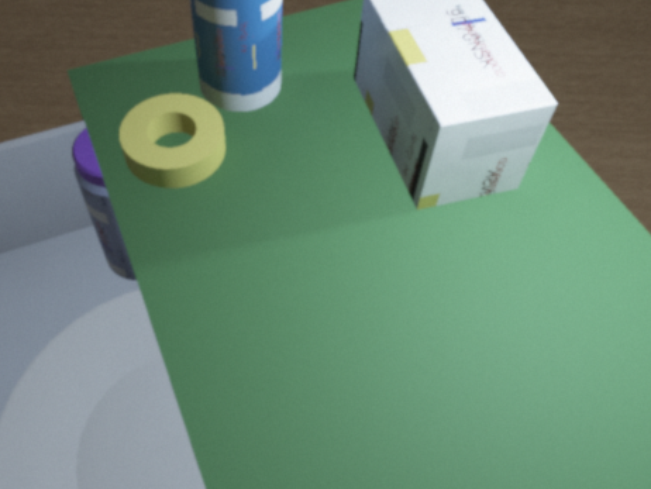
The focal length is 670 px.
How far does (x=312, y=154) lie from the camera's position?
445 mm

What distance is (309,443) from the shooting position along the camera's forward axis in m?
0.336

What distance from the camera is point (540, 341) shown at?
0.377m

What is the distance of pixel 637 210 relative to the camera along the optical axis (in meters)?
2.498

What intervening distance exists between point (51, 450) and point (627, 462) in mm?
367

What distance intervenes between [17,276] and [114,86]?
0.198 meters

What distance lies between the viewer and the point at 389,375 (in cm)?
36.0

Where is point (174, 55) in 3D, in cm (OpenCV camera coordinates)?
(-11.5, -14.3, 49.3)

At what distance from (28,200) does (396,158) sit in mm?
305

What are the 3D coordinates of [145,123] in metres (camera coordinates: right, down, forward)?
(-0.117, -0.079, 0.426)

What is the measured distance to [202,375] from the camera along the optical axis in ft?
1.156

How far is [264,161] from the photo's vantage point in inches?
17.28

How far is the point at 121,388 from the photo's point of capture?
503 millimetres
